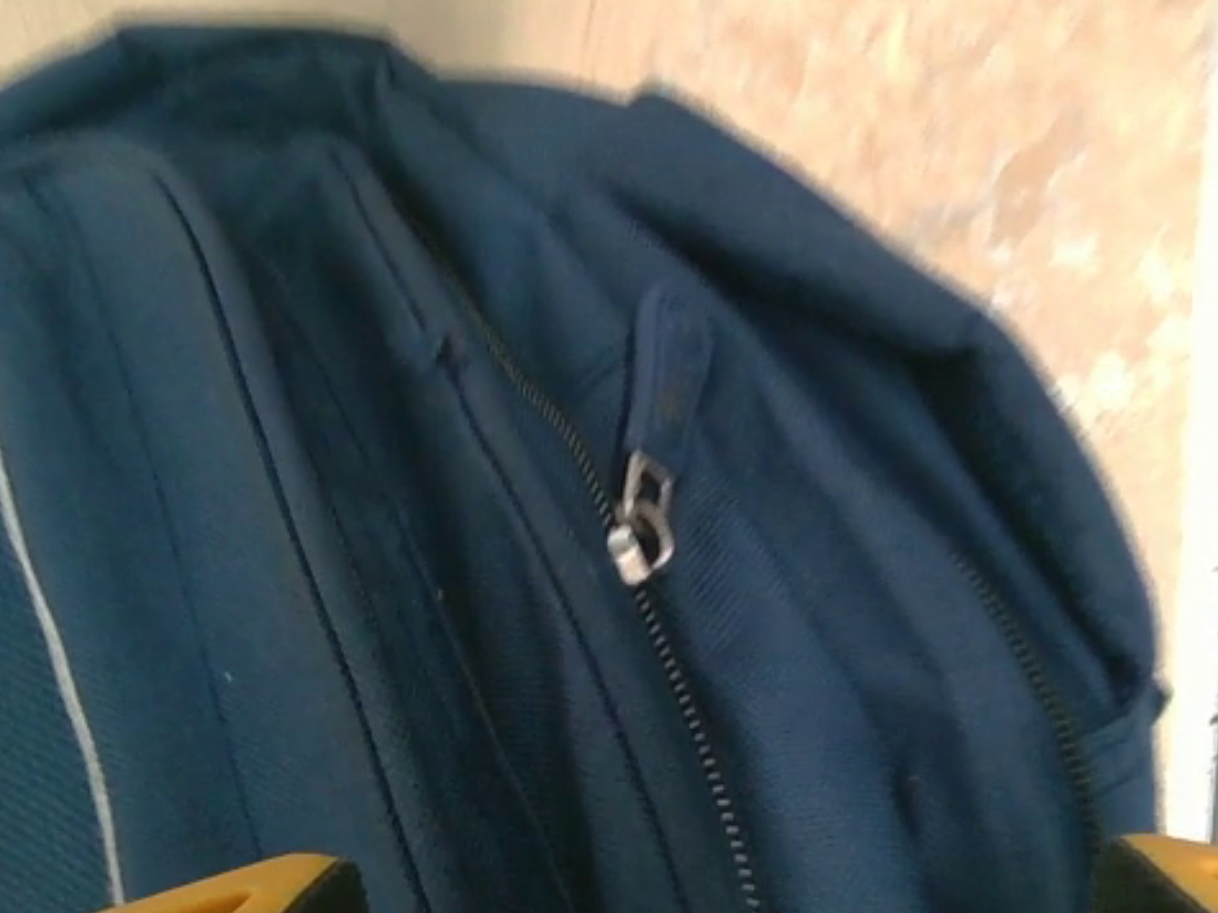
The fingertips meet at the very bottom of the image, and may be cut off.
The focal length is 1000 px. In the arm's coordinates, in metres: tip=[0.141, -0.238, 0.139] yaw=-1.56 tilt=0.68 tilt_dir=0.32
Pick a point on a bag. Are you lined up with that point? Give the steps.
Bag: at (291, 586)
Going straight down, the gripper lands at: (787, 839)
Gap right in the picture ≈ -0.069 m
Gap up in the picture ≈ 0.033 m
Picture right, in the arm's axes = (cos(yaw), sin(yaw)) = (cos(-1.56), sin(-1.56)) = (0.011, -1.000)
Picture up, in the arm's axes = (-sin(yaw), cos(yaw)) = (1.000, 0.011)
Move = gap right × picture right + gap up × picture up = -0.069 × (0.011, -1.000) + 0.033 × (1.000, 0.011) = (0.032, 0.069) m
New position = tip + move = (0.141, -0.238) + (0.032, 0.069) = (0.173, -0.169) m
Distance to move = √(0.032² + 0.069²) = 0.076 m
Lined up (within 0.02 m)? 0.076 ≥ 0.02, so no
